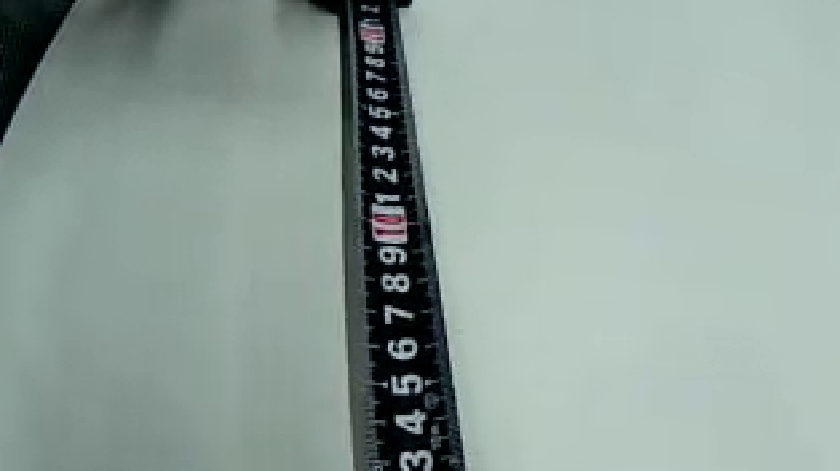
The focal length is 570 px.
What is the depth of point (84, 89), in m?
0.223
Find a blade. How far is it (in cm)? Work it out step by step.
Location: (402, 306)
Edges: (345, 305), (438, 290)
Size in pixels = sqrt((438 - 345)^2 + (305 - 290)^2) = 94 px
Actual size ≈ 2.6 cm
Distance from the camera = focal length * actual size / size in pixels = 570 * 2.6 / 94 = 15.8 cm
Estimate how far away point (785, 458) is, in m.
0.137
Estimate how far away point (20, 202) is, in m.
0.192
